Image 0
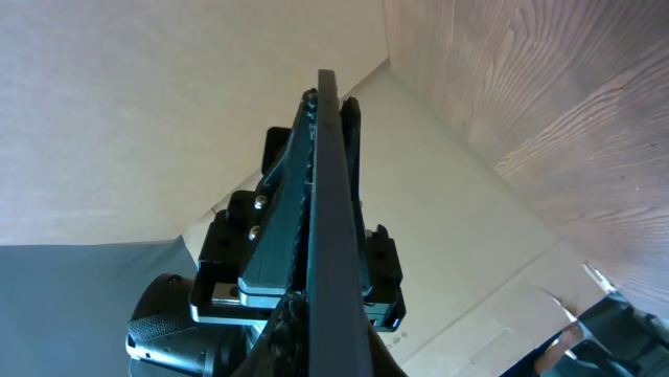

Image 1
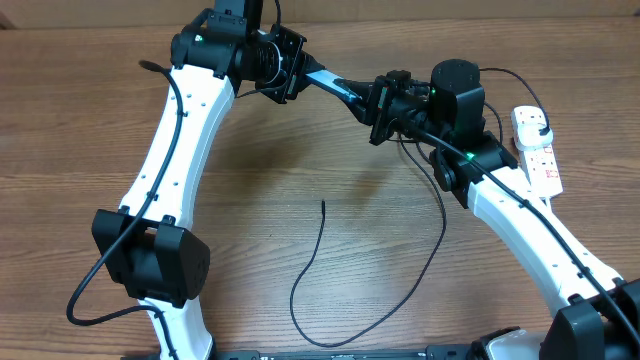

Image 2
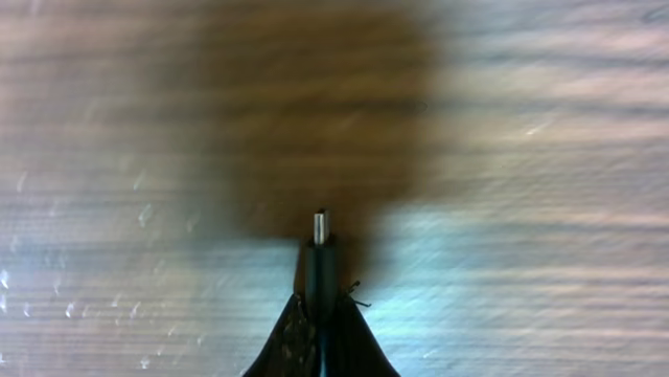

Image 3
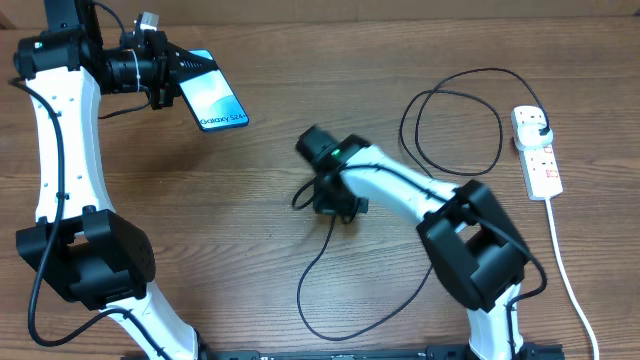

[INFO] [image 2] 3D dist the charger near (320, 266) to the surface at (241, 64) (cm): 4.9
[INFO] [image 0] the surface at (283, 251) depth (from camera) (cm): 13.5
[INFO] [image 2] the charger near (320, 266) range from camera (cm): 8.2
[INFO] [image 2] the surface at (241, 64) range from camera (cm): 7.2
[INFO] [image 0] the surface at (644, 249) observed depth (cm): 52.7
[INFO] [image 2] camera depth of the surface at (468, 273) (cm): 9.1
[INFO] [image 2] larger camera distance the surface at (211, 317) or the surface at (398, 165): surface at (211, 317)
